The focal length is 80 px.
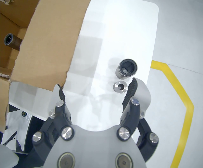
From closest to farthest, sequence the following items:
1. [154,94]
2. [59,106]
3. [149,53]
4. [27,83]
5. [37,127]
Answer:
1. [59,106]
2. [27,83]
3. [149,53]
4. [37,127]
5. [154,94]

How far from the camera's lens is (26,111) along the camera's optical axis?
0.300 m

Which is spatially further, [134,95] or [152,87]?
[152,87]

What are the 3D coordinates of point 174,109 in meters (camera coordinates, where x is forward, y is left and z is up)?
(0.717, -0.798, -0.305)

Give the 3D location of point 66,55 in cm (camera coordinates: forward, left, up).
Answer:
(13.1, 5.6, 4.5)

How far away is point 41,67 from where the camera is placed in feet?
0.444

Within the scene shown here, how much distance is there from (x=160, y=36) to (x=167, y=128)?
1.028 m

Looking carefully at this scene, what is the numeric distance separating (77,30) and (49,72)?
0.092 meters

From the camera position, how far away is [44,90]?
0.991 feet

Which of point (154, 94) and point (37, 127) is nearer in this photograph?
point (37, 127)

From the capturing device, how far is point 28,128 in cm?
52.9

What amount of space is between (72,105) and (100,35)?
0.298 m

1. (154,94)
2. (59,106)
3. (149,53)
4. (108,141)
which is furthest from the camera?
(154,94)

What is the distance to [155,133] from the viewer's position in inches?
28.47

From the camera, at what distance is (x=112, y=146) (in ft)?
0.164

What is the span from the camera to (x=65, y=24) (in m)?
0.137

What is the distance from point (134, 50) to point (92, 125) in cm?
31.2

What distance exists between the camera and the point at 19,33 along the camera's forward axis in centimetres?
33.4

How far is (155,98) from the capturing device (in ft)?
2.485

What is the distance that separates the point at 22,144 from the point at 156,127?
1220 mm

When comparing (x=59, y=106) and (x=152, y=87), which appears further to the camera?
(x=152, y=87)

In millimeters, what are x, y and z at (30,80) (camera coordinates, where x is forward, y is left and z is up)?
(135, 126, 0)

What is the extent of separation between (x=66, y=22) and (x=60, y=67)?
88 mm
